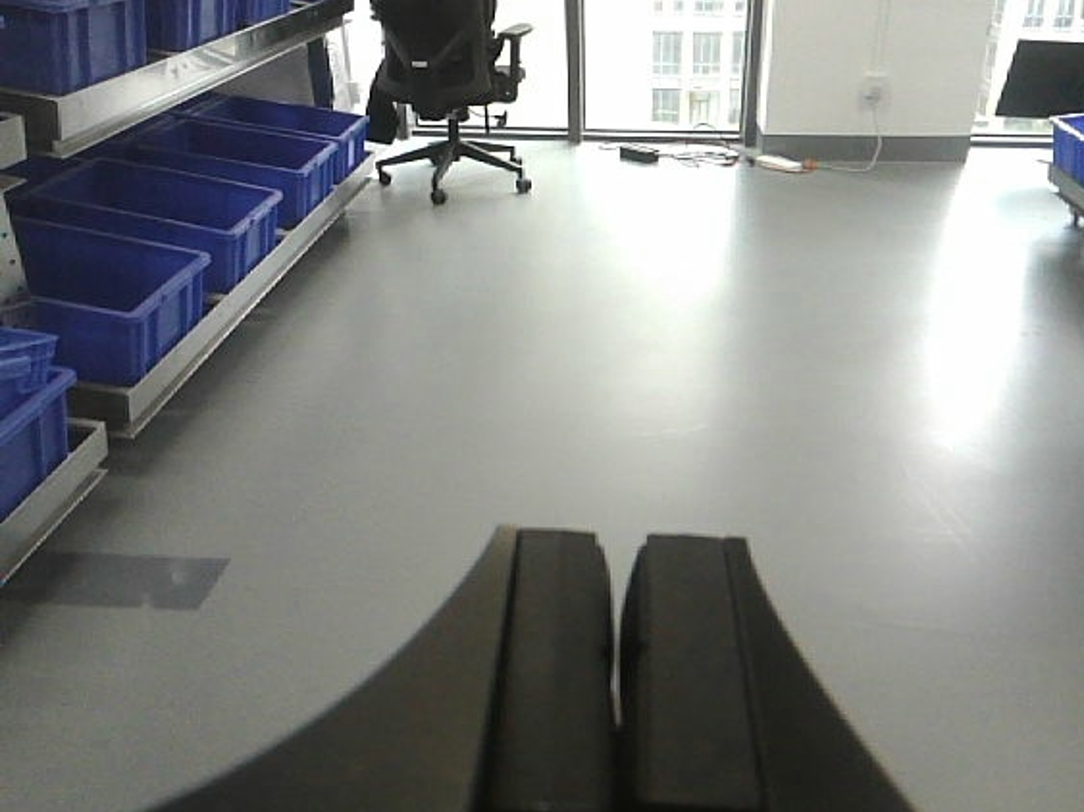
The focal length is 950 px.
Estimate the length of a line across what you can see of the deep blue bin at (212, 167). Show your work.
Real span ≈ 50.5 cm
Endpoints: (137, 156), (331, 186)
Span in the image = sqrt((331 - 137)^2 + (186 - 156)^2) = 196 px
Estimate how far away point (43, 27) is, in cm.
152.2
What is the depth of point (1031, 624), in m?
1.53
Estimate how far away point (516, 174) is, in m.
3.65
